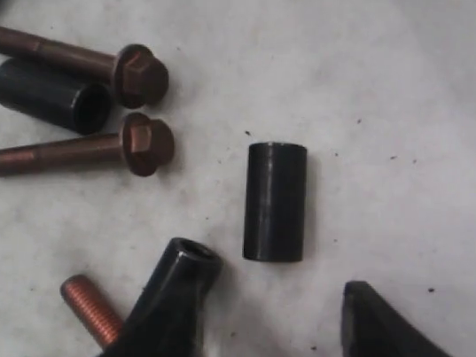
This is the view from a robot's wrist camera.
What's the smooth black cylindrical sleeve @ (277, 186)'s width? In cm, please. 1.8 centimeters
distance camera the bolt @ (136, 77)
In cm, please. 13.8 centimeters
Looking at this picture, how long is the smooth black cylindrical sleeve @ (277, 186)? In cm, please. 3.7 centimeters
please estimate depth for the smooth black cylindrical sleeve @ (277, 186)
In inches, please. 5.2 inches
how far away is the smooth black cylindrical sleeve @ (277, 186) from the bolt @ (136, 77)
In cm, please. 5.6 centimeters
